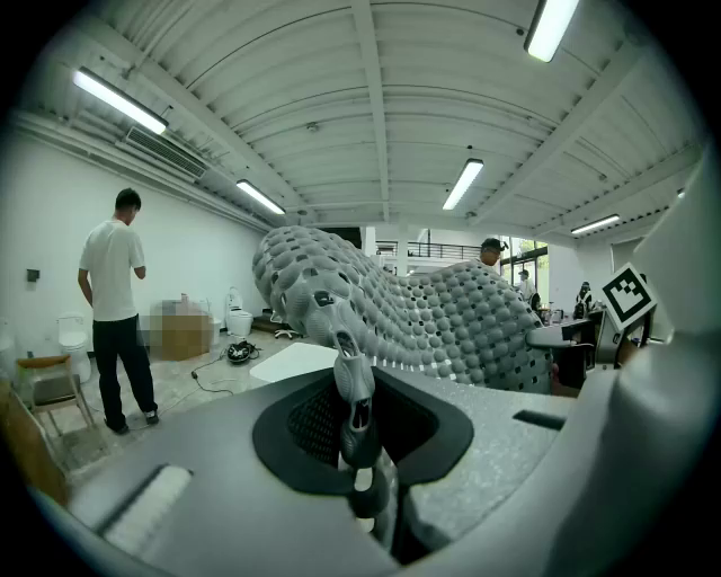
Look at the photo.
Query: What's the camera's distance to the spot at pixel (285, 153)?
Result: 1.81 meters
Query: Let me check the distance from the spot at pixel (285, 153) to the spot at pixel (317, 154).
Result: 0.42 meters
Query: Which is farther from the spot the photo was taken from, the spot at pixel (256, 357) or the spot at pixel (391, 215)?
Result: the spot at pixel (391, 215)
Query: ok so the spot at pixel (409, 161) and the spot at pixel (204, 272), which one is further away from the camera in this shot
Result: the spot at pixel (204, 272)
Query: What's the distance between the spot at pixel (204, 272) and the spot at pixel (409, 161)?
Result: 3.90 meters
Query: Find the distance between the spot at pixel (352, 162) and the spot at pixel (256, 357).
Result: 3.19 meters
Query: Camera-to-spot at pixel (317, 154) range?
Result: 1.88 meters
